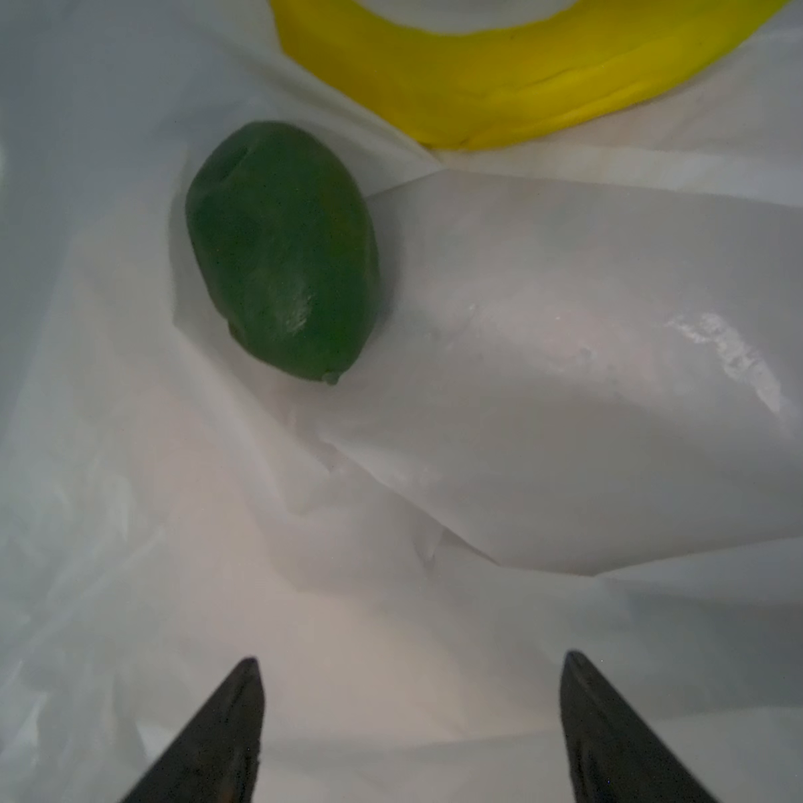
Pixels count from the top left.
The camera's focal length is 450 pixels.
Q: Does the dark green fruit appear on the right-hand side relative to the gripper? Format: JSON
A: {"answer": false}
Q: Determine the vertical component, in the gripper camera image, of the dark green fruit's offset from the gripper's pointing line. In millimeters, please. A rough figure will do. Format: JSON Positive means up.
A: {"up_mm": 67}
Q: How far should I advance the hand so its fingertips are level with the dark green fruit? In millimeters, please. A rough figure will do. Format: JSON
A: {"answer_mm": 88}
